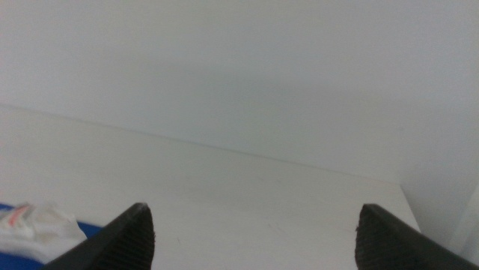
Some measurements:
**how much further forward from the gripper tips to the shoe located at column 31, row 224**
20.9 centimeters.

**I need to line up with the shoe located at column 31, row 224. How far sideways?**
Left: 23.2 centimeters.

